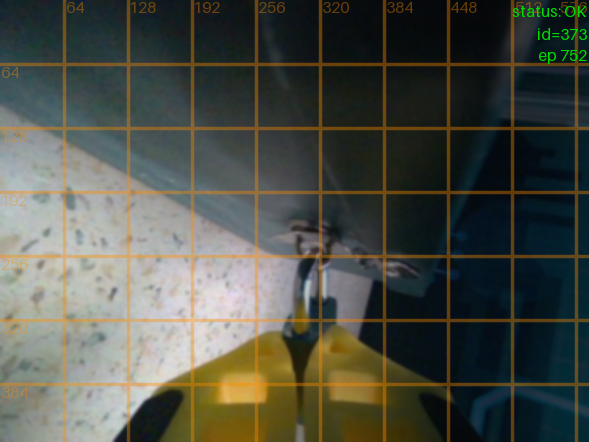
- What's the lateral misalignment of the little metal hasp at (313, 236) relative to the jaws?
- 4 millimetres to the right
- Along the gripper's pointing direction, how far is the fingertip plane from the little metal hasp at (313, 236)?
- about 20 millimetres
